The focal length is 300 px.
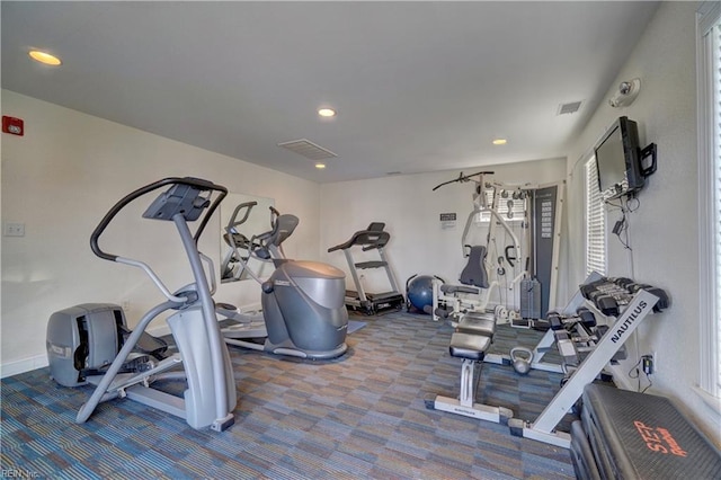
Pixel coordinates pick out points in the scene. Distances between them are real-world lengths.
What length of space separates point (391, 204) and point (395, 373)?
3823 millimetres

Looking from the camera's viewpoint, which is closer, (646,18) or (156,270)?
(646,18)

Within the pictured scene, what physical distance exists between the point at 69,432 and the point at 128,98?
8.56ft

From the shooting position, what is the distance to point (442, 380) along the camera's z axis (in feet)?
8.54

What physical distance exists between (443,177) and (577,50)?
3.57 meters

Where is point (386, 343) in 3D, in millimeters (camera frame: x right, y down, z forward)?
(314, 1222, 3578)

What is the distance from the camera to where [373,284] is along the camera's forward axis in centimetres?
615

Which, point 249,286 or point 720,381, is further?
point 249,286

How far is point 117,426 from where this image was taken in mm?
1951

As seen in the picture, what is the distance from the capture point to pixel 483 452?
171 cm

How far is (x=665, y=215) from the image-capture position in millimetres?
1611

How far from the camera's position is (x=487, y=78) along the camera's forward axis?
2354 millimetres

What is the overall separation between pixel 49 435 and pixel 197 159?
3.22 m

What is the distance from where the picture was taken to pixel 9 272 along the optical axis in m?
2.62

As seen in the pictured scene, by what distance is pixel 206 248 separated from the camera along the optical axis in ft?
14.0

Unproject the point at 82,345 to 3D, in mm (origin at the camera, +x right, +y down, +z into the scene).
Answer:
(-2186, 829, 2375)

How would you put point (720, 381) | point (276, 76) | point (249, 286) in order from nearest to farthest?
point (720, 381)
point (276, 76)
point (249, 286)

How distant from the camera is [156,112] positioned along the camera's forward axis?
2979mm

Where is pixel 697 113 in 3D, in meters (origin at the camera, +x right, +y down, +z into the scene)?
(1.46, -0.55, 1.30)

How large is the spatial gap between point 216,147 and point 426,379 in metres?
3.81

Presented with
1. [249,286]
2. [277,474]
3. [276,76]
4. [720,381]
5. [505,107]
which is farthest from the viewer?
[249,286]

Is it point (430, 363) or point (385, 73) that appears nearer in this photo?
point (385, 73)

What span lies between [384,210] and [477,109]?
3312mm
